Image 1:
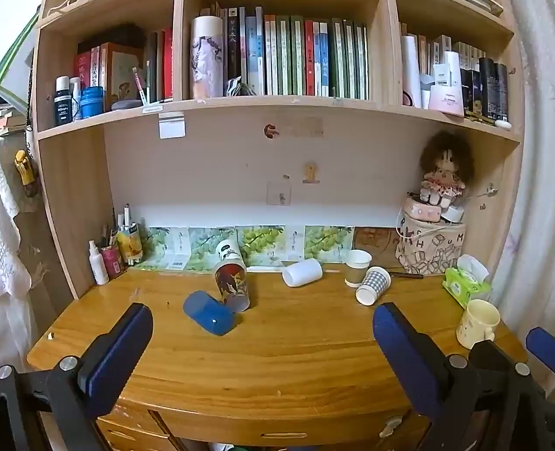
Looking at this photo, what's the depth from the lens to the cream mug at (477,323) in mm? Approximately 408 mm
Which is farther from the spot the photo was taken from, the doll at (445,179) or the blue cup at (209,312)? The doll
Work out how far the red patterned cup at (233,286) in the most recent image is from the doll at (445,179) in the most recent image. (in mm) Approximately 657 mm
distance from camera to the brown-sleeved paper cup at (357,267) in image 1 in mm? Approximately 662 mm
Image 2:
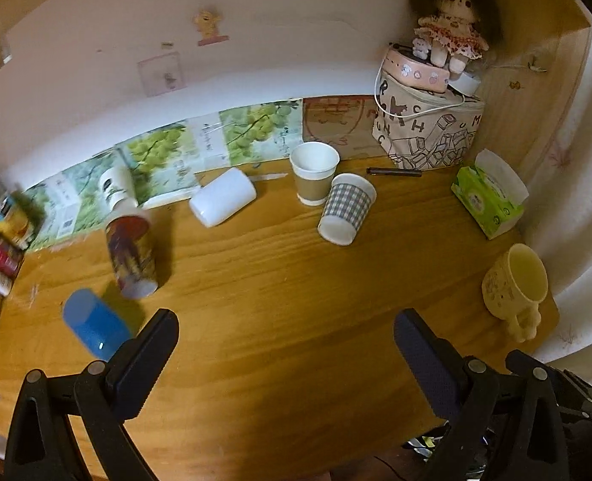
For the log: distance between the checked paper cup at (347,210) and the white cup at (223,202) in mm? Approximately 179 mm
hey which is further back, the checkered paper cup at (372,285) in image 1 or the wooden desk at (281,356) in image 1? The checkered paper cup
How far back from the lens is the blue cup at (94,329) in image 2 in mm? Approximately 247 mm
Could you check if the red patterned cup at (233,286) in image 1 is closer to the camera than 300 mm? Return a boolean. False
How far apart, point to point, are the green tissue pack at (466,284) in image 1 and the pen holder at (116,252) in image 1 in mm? Approximately 990 mm
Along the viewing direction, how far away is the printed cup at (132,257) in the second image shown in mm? Approximately 298 mm
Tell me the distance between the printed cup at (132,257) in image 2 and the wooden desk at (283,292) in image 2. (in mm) Approximately 209 mm
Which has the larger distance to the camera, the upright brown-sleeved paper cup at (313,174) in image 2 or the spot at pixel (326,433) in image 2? The upright brown-sleeved paper cup at (313,174) in image 2
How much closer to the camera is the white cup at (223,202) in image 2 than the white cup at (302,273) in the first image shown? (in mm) 304 mm
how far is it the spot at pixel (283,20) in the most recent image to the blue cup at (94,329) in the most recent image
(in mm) Approximately 527 mm
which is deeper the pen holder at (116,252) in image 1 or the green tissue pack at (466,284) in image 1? The pen holder
